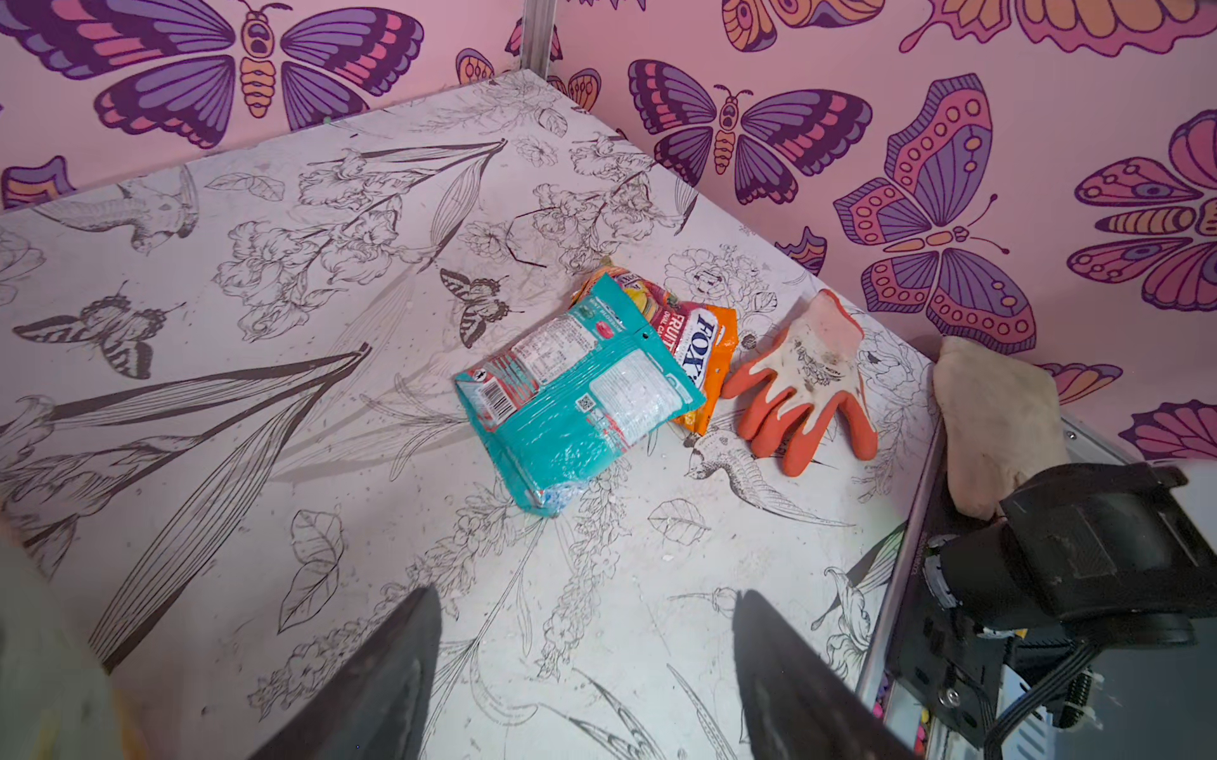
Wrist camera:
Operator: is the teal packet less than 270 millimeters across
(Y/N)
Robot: Y.
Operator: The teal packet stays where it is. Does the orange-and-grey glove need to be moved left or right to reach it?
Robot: Left.
